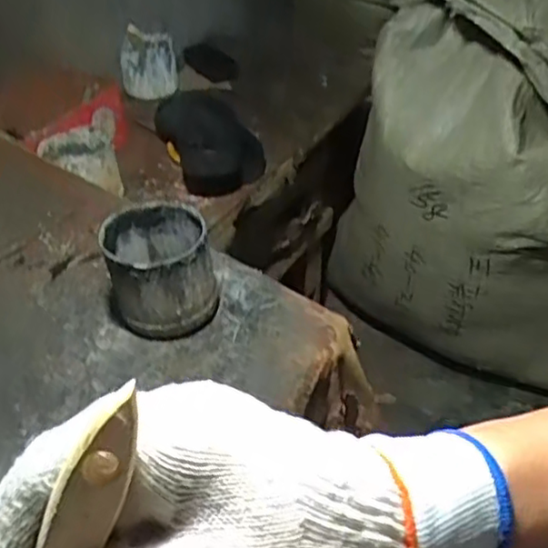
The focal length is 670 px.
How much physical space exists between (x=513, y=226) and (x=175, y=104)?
0.510 m

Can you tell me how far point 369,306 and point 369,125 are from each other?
358mm

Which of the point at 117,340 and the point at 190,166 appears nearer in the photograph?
the point at 117,340

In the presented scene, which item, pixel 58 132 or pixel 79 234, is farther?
pixel 58 132

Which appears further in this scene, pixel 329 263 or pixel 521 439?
pixel 329 263

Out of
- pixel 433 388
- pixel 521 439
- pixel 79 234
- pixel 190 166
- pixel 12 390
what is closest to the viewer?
pixel 521 439

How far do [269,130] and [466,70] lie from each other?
29.8 centimetres

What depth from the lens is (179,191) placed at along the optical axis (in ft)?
2.854

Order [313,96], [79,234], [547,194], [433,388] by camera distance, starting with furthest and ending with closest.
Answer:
[433,388] → [313,96] → [547,194] → [79,234]

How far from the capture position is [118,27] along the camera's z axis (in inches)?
39.11

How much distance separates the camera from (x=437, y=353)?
4.137ft

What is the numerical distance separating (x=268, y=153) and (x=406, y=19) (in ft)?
0.989

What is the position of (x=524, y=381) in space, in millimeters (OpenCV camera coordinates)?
(444, 190, 1179)

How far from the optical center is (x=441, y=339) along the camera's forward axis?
1.173 metres

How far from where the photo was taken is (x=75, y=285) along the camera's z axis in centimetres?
66.0

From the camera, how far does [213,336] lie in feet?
1.957

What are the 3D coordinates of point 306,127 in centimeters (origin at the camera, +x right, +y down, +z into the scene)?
(4.8, -21.4, 98.1)

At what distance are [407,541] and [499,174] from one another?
77.9 cm

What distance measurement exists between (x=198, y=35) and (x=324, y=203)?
1.221 ft

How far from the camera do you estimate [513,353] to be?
1119mm

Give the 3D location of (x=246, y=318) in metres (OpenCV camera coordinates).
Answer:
(-0.025, 0.040, 0.607)

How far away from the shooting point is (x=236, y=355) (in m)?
0.572

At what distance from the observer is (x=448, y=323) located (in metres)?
1.129
